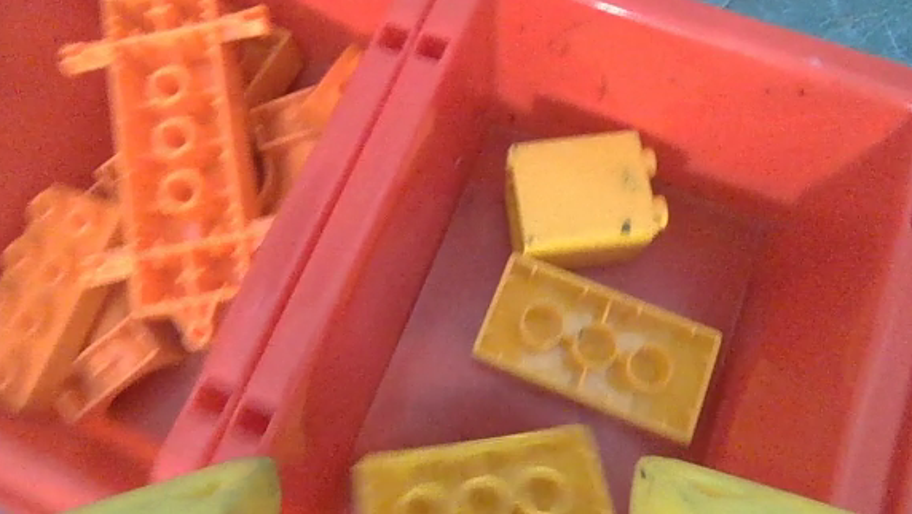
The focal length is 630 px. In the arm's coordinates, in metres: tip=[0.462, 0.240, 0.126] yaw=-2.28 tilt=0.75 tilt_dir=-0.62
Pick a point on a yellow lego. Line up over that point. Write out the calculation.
Yellow lego: pixel (573, 337)
Where the gripper would land: (475, 473)
Offset right in the image ≈ 0.027 m
Offset up in the image ≈ 0.035 m
Image right, in the arm's axes = (cos(yaw), sin(yaw)) = (cos(-2.28), sin(-2.28)) = (-0.651, -0.759)
Image up, in the arm's axes = (-sin(yaw), cos(yaw)) = (0.759, -0.651)
Move = offset right × image right + offset up × image up = 0.027 × (-0.651, -0.759) + 0.035 × (0.759, -0.651) = (0.009, -0.043) m
Target = tip + move = (0.462, 0.240) + (0.009, -0.043) = (0.471, 0.197) m
Distance to move = √(0.009² + (-0.043)²) = 0.044 m
Lined up to begin with (within 0.02 m)? 0.044 ≥ 0.02, so no
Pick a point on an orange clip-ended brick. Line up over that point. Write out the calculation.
Orange clip-ended brick: pixel (184, 155)
Where the gripper would land: (475, 473)
Offset right in the image ≈ -0.079 m
Offset up in the image ≈ 0.083 m
Image right, in the arm's axes = (cos(yaw), sin(yaw)) = (cos(-2.28), sin(-2.28)) = (-0.651, -0.759)
Image up, in the arm's axes = (-sin(yaw), cos(yaw)) = (0.759, -0.651)
Move = offset right × image right + offset up × image up = -0.079 × (-0.651, -0.759) + 0.083 × (0.759, -0.651) = (0.114, 0.006) m
Target = tip + move = (0.462, 0.240) + (0.114, 0.006) = (0.576, 0.246) m
Distance to move = √(0.114² + 0.006²) = 0.114 m
Lined up to begin with (within 0.02 m)? 0.114 ≥ 0.02, so no
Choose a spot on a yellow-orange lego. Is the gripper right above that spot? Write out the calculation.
Yellow-orange lego: pixel (35, 318)
Where the gripper would land: (475, 473)
Offset right in the image ≈ -0.128 m
Offset up in the image ≈ 0.042 m
Image right, in the arm's axes = (cos(yaw), sin(yaw)) = (cos(-2.28), sin(-2.28)) = (-0.651, -0.759)
Image up, in the arm's axes = (-sin(yaw), cos(yaw)) = (0.759, -0.651)
Move = offset right × image right + offset up × image up = -0.128 × (-0.651, -0.759) + 0.042 × (0.759, -0.651) = (0.115, 0.070) m
Target = tip + move = (0.462, 0.240) + (0.115, 0.070) = (0.577, 0.310) m
Distance to move = √(0.115² + 0.070²) = 0.135 m
Lined up (within 0.02 m)? 0.135 ≥ 0.02, so no
